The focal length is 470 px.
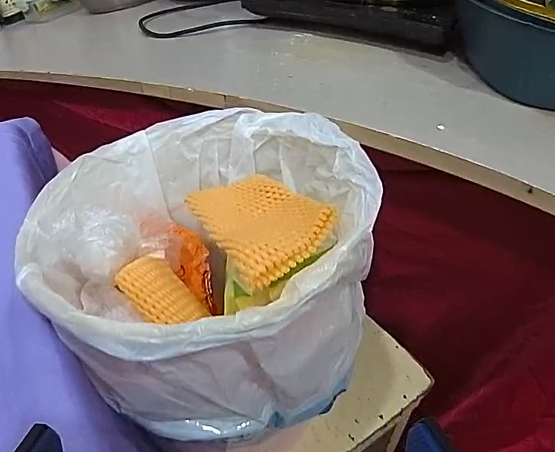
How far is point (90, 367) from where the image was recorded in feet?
0.912

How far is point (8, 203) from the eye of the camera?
395mm

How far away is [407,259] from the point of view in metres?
0.547

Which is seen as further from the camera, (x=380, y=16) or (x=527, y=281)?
(x=380, y=16)

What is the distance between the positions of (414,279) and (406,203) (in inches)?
4.05

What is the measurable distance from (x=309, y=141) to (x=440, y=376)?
40.9 centimetres

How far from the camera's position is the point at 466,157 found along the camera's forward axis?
0.340 meters

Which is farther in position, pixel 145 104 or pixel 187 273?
pixel 145 104

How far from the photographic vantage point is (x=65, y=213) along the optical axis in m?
0.357

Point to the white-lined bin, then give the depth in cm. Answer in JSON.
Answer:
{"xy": [204, 279], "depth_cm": 41.3}

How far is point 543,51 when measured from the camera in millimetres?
369

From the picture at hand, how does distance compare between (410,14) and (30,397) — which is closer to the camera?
(30,397)

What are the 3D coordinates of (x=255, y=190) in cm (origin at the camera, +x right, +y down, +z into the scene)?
(-1.6, -2.6, 35.2)

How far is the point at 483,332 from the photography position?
0.528m

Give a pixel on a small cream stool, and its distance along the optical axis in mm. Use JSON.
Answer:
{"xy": [333, 439], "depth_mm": 447}

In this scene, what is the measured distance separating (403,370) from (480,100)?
0.305 meters

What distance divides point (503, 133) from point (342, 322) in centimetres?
22.5

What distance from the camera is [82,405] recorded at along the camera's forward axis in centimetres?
24.2

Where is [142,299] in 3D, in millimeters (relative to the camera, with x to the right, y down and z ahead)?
(-96, 51, 323)
